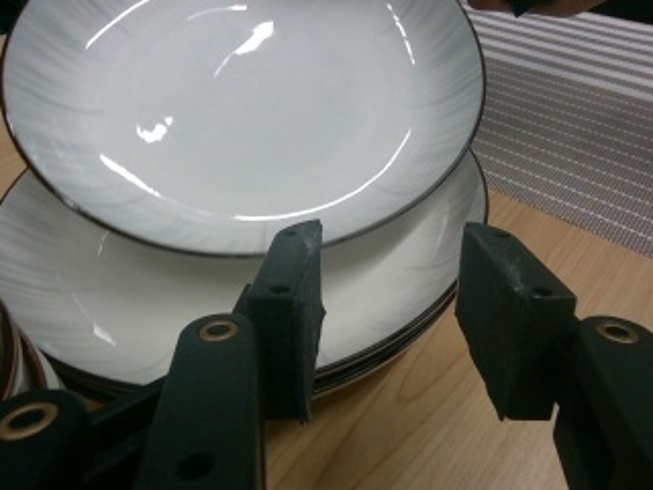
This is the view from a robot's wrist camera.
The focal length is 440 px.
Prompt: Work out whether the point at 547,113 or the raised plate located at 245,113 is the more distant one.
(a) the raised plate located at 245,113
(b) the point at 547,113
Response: (b) the point at 547,113

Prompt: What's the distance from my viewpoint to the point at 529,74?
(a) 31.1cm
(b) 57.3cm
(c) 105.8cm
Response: (a) 31.1cm

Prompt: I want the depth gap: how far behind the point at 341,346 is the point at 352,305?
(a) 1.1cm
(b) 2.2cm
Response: (b) 2.2cm

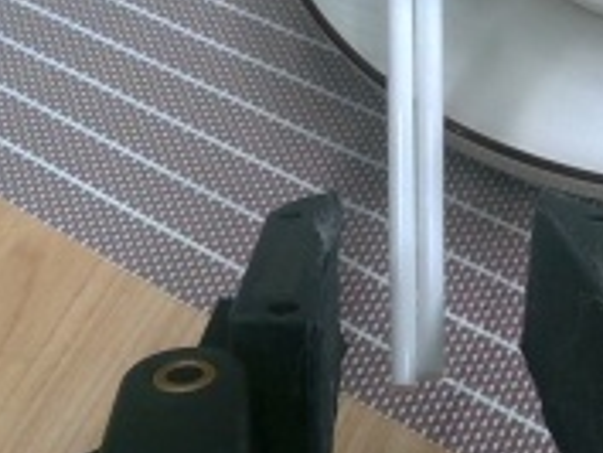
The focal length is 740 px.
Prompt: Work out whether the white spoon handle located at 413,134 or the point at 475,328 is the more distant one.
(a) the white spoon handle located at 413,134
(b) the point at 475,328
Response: (b) the point at 475,328

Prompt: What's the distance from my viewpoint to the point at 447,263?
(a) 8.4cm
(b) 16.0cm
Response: (b) 16.0cm

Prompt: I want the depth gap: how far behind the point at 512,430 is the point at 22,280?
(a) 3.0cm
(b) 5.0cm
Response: (a) 3.0cm

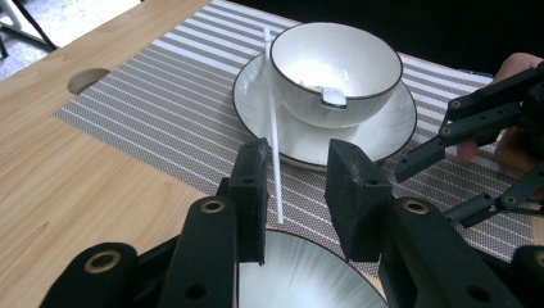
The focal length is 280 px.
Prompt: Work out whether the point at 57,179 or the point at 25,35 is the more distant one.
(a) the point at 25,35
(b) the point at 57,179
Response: (a) the point at 25,35

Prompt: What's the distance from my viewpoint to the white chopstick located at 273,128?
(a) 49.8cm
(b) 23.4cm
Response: (b) 23.4cm

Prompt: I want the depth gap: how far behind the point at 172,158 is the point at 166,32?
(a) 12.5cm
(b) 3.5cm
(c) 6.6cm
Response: (a) 12.5cm

